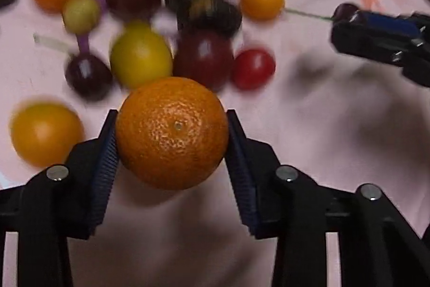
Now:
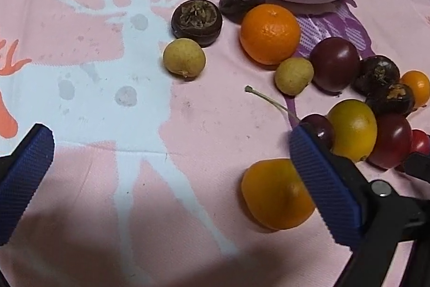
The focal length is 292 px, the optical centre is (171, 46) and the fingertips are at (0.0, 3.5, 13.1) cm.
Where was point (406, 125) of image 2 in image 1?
[220, 39]
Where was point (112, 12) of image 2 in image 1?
out of view
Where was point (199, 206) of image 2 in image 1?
out of view
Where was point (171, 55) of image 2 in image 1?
out of view
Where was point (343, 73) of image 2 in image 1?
out of view
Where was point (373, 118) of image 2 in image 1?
[166, 40]
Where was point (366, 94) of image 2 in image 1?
[178, 13]
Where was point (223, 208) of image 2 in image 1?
[3, 149]
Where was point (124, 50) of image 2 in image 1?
out of view
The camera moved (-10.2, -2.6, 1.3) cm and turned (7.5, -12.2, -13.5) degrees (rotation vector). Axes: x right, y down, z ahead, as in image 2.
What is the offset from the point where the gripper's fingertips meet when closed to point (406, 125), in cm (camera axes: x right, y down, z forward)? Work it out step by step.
In image 1: (220, 39)
Lens distortion: too large to triangulate
Depth by eye ≈ 14.6 cm
Right of the camera ≈ 16.2 cm
Down from the camera ≈ 5.4 cm
From the fingertips = (right, down, depth) - fingertips = (16.2, 5.4, 14.6) - (0.0, 3.5, 13.1) = (16.2, 1.9, 1.5) cm
If I closed now, would that point be between the fingertips? no
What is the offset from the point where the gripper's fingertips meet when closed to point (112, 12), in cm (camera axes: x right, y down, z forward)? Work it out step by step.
In image 1: out of view, so can't triangulate
Depth by eye ≈ 21.8 cm
Right of the camera = (x - centre x) · depth / focal length = (112 - 171) · 21.8 / 292 = -4.4 cm
Down from the camera = (y - centre y) · depth / focal length = (12 - 46) · 21.8 / 292 = -2.5 cm
From the fingertips = (right, down, depth) - fingertips = (-4.4, -2.5, 21.8) - (0.0, 3.5, 13.1) = (-4.4, -6.0, 8.7) cm
If I closed now, would that point be between the fingertips? no
